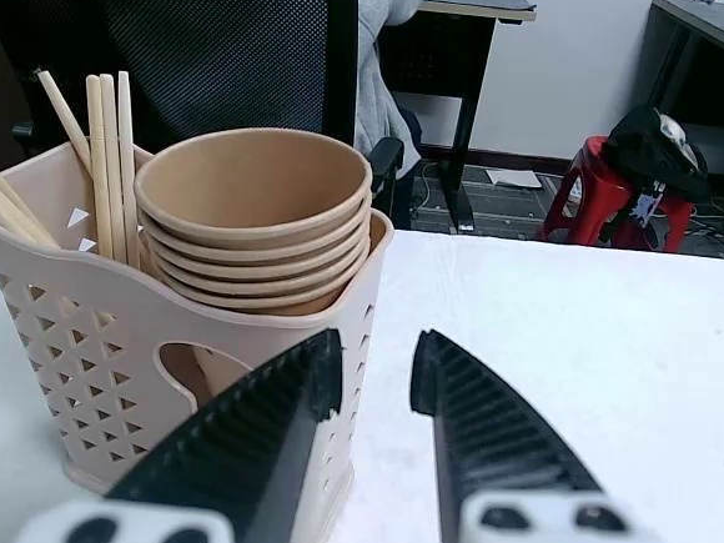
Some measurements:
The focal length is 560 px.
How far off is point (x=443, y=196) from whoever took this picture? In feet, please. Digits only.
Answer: 7.0
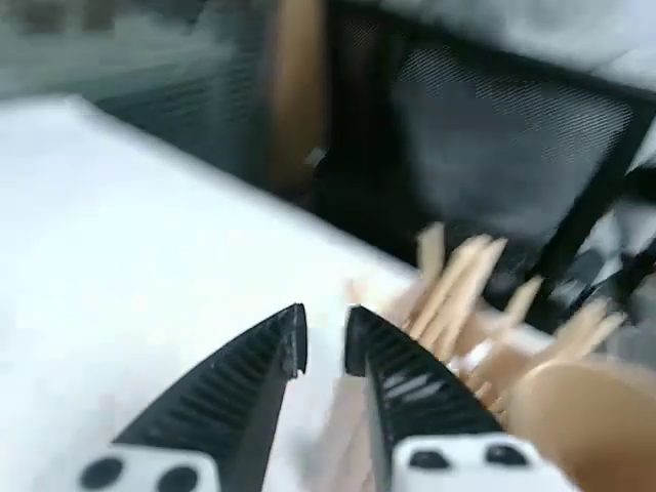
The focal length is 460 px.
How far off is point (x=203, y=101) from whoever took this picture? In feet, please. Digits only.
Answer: 3.5
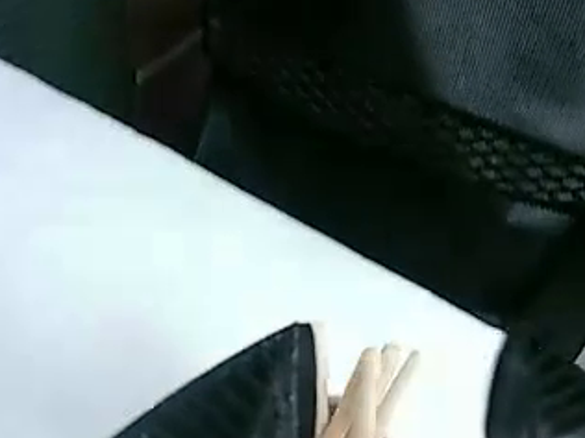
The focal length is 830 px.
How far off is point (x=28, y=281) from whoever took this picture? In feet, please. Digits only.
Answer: 1.5
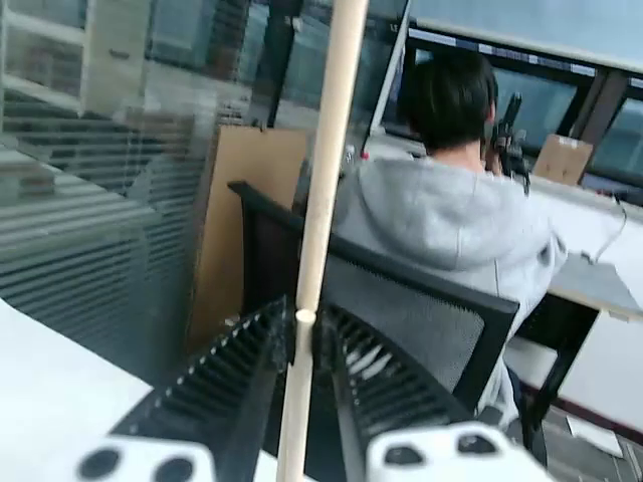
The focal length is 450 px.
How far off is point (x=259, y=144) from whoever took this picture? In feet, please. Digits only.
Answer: 4.3
